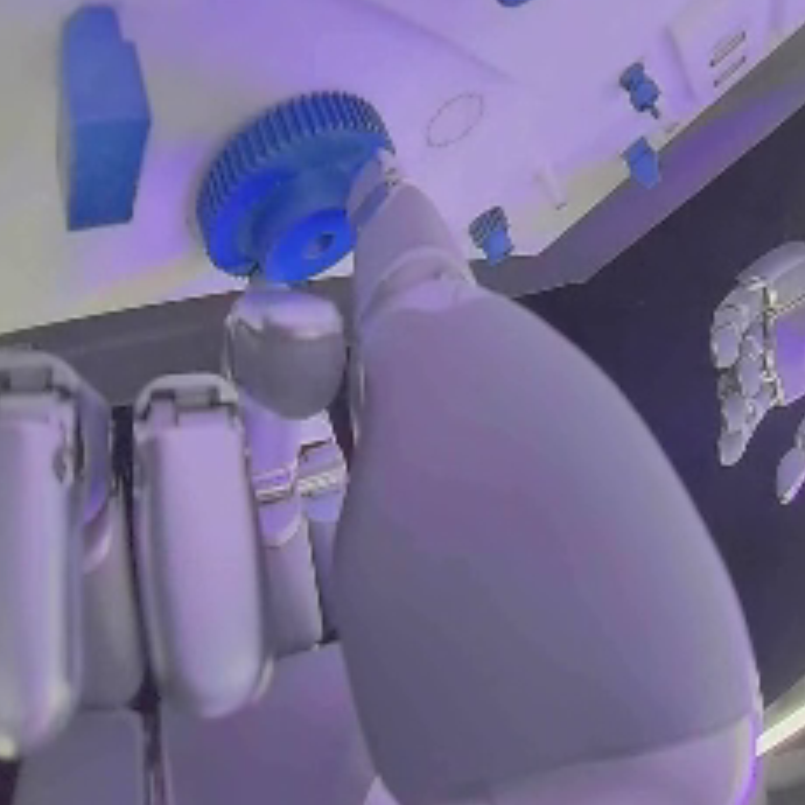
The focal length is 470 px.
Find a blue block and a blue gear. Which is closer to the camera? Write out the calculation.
Blue block: at (103, 103), depth ≈ 5.6 cm
Blue gear: at (278, 197), depth ≈ 11.8 cm
Compare the depths: 5.6 < 11.8
Closer: blue block
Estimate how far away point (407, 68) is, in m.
0.125
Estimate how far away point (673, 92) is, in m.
0.237
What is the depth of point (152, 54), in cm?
7.8
